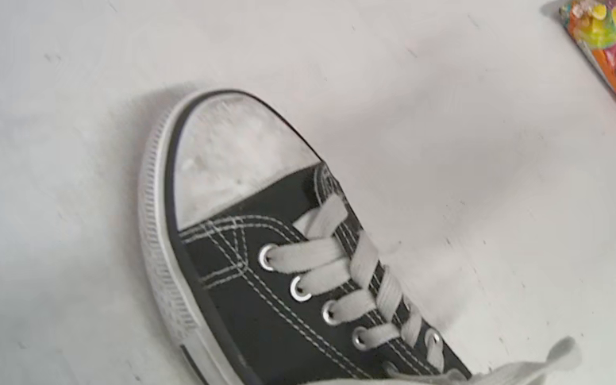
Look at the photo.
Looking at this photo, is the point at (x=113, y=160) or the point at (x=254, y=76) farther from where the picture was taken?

The point at (x=254, y=76)

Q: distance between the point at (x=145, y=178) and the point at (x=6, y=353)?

2.9 inches

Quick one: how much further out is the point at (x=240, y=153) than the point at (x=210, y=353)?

1.3 inches

